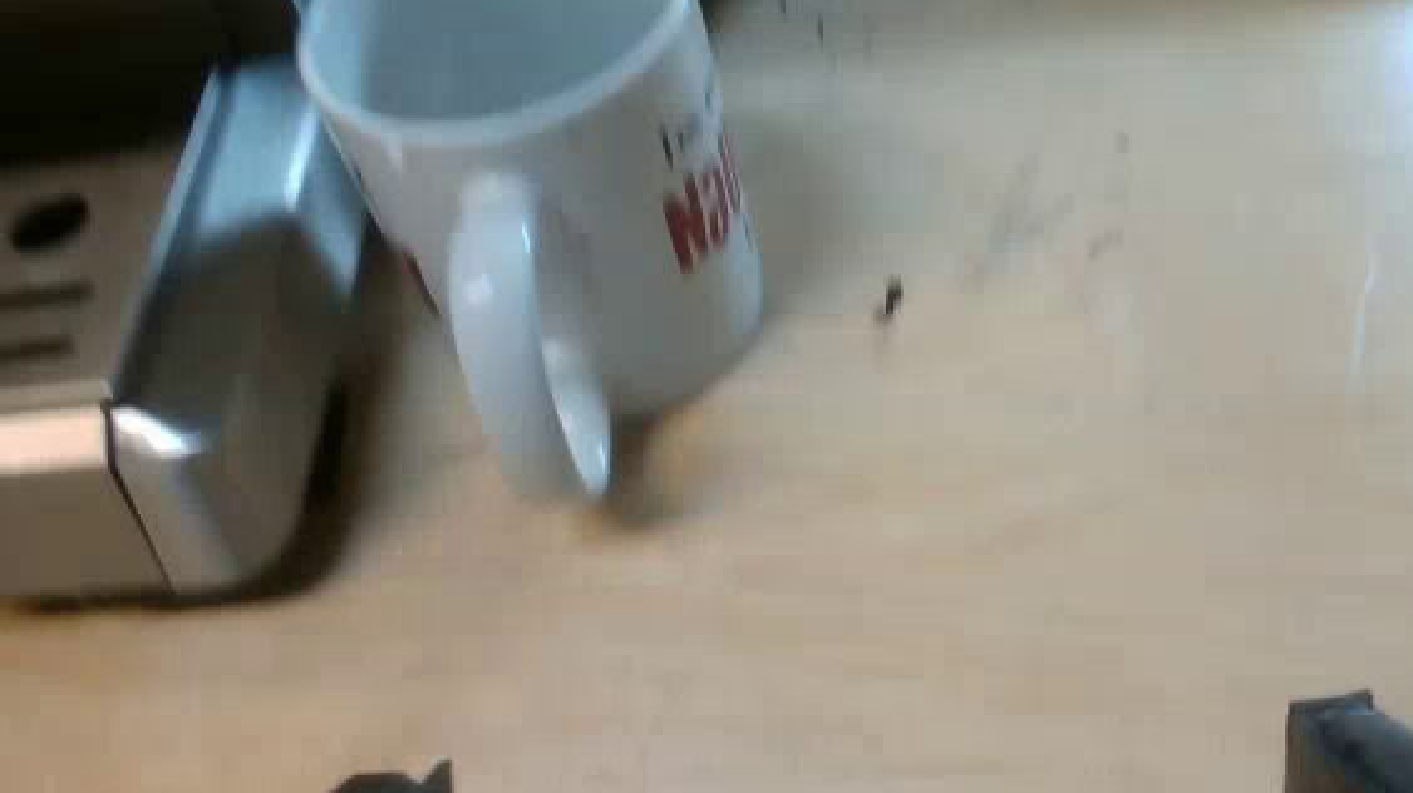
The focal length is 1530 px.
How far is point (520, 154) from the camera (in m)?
0.293
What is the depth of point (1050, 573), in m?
0.326
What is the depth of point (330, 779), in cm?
32.0
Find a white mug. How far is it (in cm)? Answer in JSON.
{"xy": [505, 53], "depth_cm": 35.3}
